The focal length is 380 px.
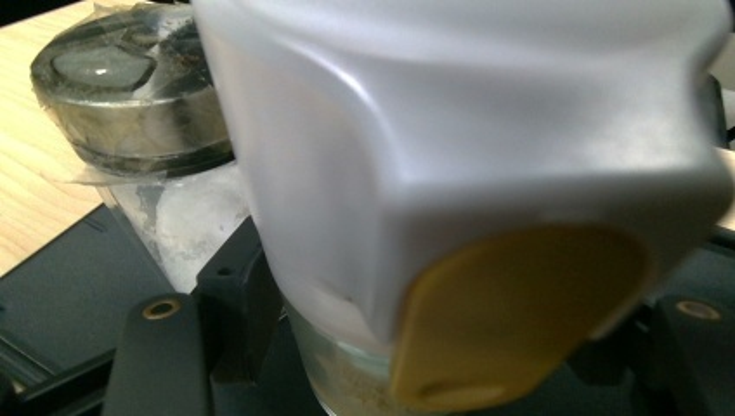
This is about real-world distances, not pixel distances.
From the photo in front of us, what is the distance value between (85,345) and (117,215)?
7.5 centimetres

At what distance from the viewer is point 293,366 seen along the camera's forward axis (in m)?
0.121

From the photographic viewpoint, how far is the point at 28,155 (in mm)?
215

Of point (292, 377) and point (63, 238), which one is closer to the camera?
point (292, 377)

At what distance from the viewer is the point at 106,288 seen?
14.8 cm

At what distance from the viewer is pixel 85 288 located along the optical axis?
14.8 cm

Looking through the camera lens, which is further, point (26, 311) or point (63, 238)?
point (63, 238)

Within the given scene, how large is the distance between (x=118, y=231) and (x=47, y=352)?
56 mm

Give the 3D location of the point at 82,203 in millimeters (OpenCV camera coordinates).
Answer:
(-147, -2, 193)

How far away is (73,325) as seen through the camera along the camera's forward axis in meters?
0.137

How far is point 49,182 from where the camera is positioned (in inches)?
7.94

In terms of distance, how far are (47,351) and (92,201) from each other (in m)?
0.090

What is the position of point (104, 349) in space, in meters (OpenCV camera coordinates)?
(-0.083, 0.045, 0.119)

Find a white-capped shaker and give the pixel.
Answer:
[468, 174]

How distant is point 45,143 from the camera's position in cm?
22.2

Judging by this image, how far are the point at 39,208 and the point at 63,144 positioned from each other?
0.052 m

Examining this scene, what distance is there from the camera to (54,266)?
154mm
